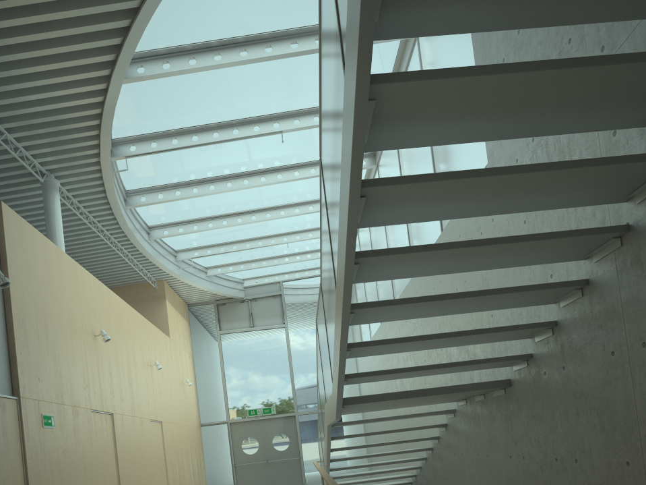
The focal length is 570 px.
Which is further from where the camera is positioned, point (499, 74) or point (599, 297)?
point (599, 297)

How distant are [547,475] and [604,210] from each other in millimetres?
2038

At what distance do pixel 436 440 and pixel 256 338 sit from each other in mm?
9880

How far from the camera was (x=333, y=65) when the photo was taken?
2991 mm

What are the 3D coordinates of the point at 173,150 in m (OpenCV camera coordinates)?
(-2.17, -1.25, 9.12)

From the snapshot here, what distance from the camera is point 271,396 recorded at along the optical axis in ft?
53.1

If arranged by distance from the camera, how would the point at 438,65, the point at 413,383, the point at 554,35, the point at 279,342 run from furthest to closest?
the point at 279,342
the point at 413,383
the point at 438,65
the point at 554,35

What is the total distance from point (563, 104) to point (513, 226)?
2.33 meters

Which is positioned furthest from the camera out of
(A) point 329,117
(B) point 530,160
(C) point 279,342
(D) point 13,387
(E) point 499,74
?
(C) point 279,342

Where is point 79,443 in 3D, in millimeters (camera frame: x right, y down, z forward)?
(-3116, 2467, 6920)

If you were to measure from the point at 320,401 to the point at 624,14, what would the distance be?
619 centimetres

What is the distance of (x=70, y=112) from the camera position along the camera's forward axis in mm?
7351

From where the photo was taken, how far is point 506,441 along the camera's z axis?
196 inches

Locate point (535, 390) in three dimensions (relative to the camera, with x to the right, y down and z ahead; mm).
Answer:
(1682, 1121, 4372)

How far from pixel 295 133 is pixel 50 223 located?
391 centimetres

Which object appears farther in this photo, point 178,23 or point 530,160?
point 178,23

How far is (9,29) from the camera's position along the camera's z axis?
6.12m

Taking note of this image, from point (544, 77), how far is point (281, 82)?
6.47m

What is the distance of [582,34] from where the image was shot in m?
3.82

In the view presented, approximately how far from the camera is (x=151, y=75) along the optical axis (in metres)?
7.48

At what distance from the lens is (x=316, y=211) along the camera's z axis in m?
12.6

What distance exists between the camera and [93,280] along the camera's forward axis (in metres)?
8.88
